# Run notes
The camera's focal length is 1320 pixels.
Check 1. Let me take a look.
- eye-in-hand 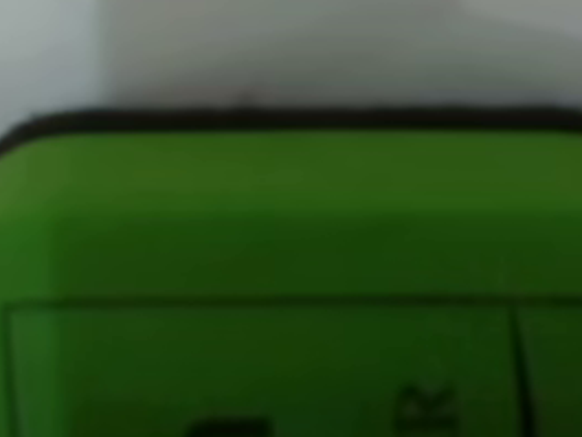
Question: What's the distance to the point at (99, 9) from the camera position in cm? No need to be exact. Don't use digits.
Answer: ten centimetres

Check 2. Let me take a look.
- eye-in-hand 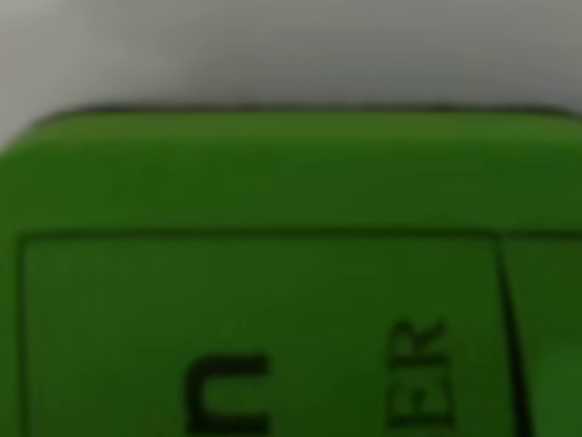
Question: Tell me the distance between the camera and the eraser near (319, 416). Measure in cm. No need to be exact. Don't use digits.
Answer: nine centimetres

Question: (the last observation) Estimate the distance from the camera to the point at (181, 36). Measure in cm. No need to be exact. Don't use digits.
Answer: eleven centimetres

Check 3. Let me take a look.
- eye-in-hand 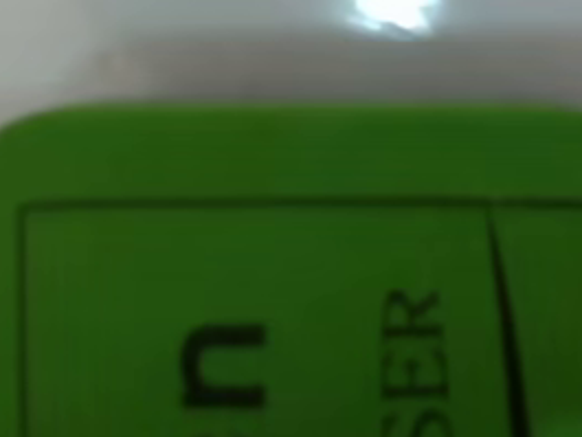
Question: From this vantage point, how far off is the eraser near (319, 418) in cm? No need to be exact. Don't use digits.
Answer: ten centimetres

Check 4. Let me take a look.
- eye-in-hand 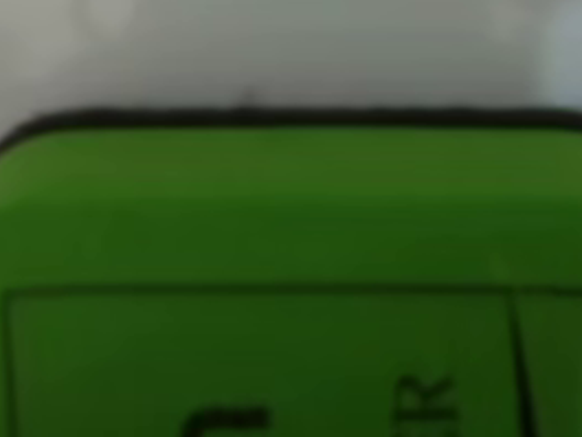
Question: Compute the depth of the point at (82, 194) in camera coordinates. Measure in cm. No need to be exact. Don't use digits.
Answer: nine centimetres

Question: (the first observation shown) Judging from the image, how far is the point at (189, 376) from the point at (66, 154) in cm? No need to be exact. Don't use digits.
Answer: two centimetres

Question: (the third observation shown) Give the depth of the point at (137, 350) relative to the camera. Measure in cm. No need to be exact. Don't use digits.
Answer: nine centimetres

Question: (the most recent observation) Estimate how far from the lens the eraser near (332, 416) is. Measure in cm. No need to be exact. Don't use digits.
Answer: nine centimetres

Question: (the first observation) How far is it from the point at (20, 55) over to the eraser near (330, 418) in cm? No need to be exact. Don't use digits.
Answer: four centimetres

